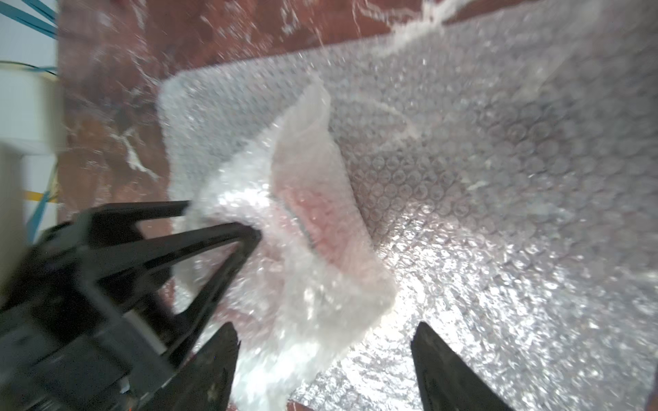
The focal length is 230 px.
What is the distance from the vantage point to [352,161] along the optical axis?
189 mm

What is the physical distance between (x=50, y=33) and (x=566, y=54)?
705 millimetres

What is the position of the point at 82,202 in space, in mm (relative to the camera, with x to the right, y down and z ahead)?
(-396, 1, 379)

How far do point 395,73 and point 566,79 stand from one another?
0.10 meters

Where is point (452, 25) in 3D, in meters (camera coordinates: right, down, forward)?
(0.086, -0.111, 0.154)

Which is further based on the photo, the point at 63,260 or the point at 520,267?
the point at 520,267

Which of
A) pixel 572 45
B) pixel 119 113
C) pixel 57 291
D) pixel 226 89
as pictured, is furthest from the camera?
pixel 119 113

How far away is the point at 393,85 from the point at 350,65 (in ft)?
0.13

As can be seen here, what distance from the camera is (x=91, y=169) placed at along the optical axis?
0.36m

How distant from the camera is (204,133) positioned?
0.25m

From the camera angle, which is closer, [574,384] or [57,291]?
[57,291]

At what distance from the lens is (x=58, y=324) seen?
85 millimetres

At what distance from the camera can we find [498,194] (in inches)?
5.95

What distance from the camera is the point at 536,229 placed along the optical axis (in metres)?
0.14

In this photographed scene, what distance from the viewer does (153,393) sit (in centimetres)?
10.5

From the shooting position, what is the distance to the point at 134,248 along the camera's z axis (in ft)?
0.33

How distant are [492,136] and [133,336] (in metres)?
0.21
